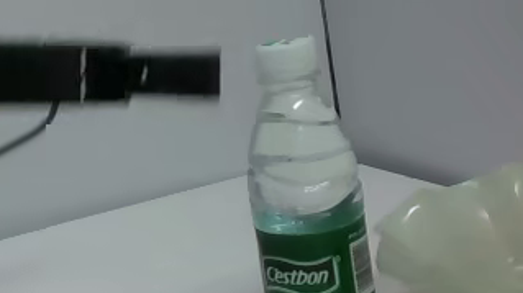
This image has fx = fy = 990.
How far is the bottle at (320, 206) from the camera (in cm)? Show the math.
Actual size ~ 5.7 cm
Endpoints: (252, 217), (361, 201)
Size in pixels = sqrt((361 - 252)**2 + (217 - 201)**2) = 110 px
Distance from the camera = focal length * actual size / size in pixels = 990 * 5.7 / 110 = 51.3 cm
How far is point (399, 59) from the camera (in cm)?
88.7
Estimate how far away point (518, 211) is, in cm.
62.5
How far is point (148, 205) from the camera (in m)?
0.93
